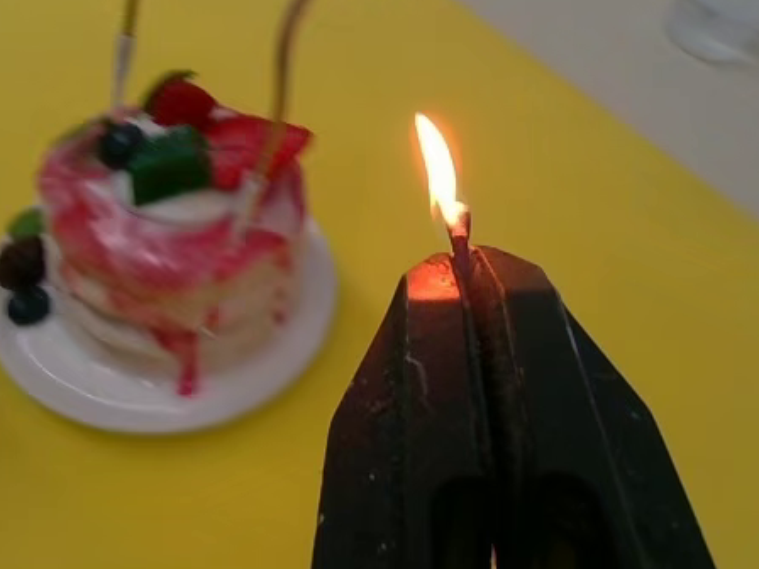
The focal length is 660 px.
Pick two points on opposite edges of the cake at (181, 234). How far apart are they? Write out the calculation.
Actual size ≈ 8.9 cm
Edges: (40, 172), (298, 285)
Apparent size = √((298 - 40)² + (285 - 172)²) = 282 px
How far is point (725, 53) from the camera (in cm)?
54.9
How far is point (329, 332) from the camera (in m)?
0.260
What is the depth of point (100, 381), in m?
0.211
